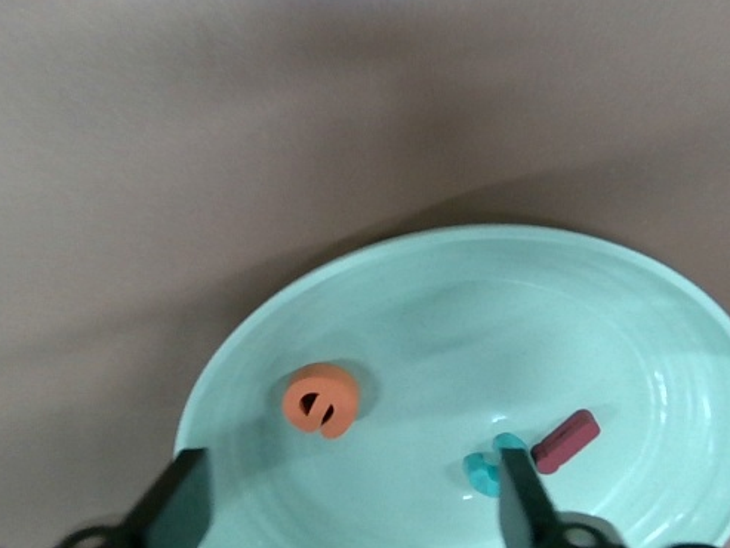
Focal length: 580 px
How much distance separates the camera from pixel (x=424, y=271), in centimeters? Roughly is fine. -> 18 cm
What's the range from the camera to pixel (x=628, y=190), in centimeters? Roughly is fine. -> 17 cm
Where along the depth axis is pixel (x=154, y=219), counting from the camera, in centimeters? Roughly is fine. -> 18 cm
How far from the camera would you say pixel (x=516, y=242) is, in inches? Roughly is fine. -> 6 in
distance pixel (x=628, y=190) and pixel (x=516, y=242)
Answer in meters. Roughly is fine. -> 0.05 m
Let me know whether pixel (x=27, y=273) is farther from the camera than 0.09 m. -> Yes
